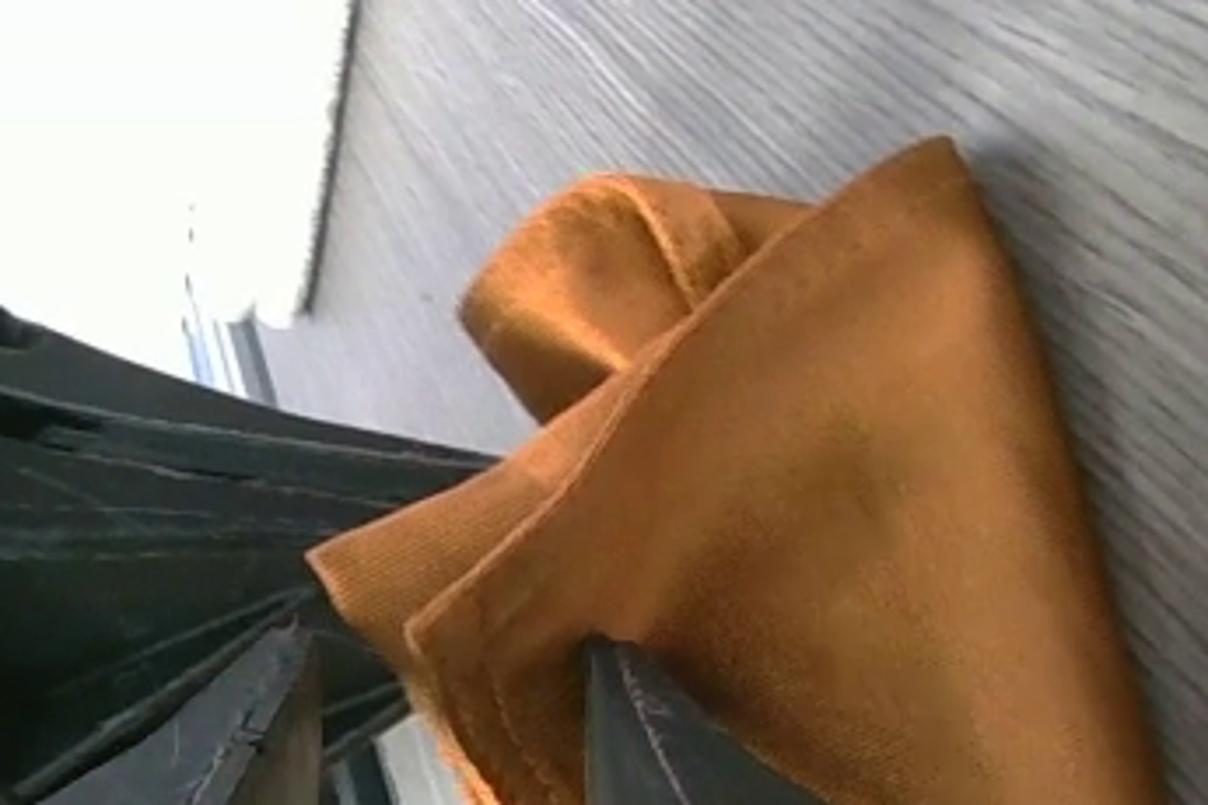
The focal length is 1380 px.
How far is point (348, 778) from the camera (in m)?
0.447
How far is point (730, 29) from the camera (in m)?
0.206
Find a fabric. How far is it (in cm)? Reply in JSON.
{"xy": [796, 481], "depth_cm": 14.7}
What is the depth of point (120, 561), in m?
0.163
